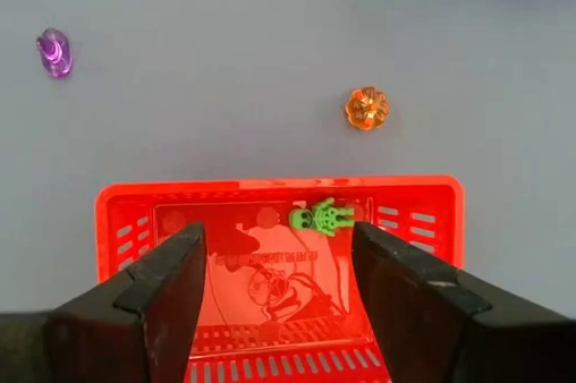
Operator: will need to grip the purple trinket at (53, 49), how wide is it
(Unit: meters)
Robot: 0.014
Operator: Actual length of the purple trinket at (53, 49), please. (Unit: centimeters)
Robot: 2.4
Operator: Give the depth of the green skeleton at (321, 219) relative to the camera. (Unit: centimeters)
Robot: 19.6
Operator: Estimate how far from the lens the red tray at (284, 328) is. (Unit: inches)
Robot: 8.1
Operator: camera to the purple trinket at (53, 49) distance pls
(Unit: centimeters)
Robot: 18.2
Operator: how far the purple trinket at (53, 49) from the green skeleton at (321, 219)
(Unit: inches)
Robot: 6.4
